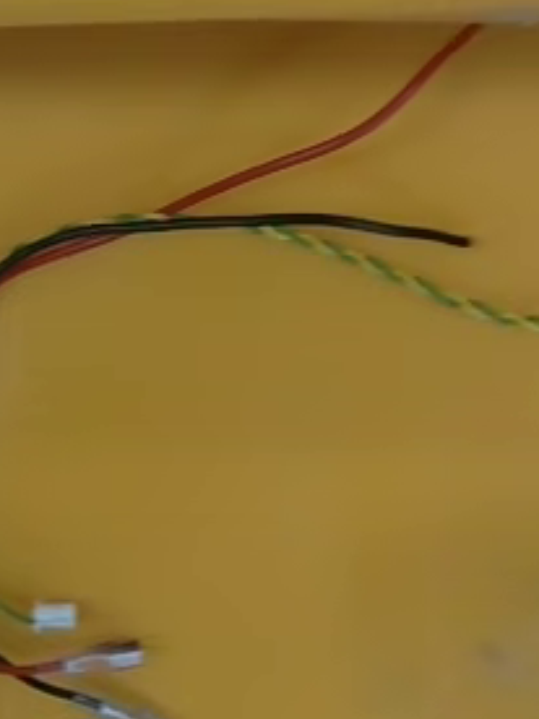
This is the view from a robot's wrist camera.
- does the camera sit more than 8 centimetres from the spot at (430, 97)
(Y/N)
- Y.
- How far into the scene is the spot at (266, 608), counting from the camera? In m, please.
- 0.208 metres.
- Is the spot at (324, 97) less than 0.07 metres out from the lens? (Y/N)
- N.
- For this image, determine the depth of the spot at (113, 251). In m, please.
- It's roughly 0.181 metres from the lens.
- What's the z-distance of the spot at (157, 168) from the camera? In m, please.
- The camera is 0.175 metres from the spot at (157, 168).
